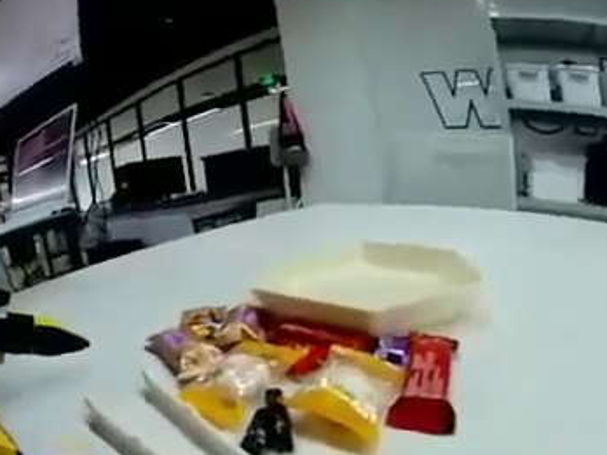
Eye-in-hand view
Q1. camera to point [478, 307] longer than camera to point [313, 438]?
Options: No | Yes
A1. Yes

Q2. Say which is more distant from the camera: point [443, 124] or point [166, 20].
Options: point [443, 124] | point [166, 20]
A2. point [166, 20]

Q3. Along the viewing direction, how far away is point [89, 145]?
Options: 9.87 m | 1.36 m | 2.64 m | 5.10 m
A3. 5.10 m

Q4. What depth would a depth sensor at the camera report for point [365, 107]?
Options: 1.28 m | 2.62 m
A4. 2.62 m

